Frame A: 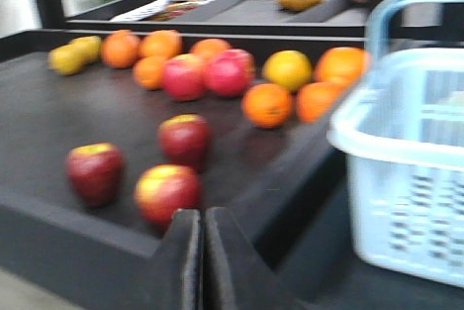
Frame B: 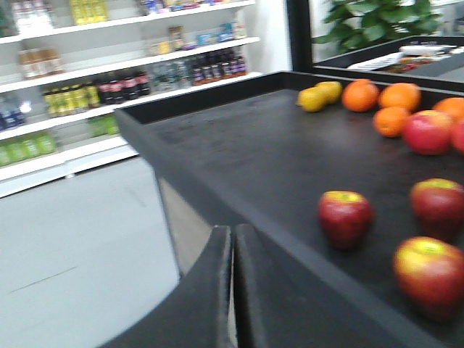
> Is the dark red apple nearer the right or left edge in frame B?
right
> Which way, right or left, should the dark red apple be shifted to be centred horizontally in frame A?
right
